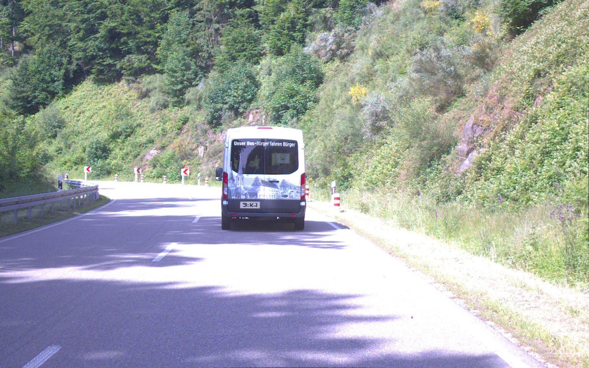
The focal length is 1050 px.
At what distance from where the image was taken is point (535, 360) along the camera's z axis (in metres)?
8.34

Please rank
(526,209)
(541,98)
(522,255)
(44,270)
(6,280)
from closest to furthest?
(6,280) < (44,270) < (522,255) < (526,209) < (541,98)

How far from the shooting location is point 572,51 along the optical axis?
93.5 feet

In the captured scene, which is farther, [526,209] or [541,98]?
[541,98]

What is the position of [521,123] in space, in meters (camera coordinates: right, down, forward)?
(6.40, -1.58, 29.38)

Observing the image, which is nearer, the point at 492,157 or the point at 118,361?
the point at 118,361

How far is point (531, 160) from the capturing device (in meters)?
24.2

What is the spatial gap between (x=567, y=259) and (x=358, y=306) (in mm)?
5871

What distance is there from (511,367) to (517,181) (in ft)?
55.2

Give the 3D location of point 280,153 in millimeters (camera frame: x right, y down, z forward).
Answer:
(-273, -614, 23893)

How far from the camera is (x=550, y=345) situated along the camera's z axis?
30.0 ft

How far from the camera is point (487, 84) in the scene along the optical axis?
36.9 meters

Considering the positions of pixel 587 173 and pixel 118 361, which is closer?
pixel 118 361

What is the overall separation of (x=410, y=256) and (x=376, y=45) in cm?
6134

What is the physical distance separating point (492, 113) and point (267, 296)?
20.2 meters

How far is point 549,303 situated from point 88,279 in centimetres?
614

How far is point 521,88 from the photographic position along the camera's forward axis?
30281 millimetres

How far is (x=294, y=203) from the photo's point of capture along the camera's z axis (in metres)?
23.9

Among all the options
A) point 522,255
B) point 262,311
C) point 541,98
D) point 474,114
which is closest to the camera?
point 262,311

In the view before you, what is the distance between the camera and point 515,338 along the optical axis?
31.8ft

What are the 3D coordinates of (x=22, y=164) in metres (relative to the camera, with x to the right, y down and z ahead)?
(-13.02, -0.75, 50.66)

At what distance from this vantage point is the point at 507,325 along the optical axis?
10.3 m

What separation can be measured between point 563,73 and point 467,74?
948cm
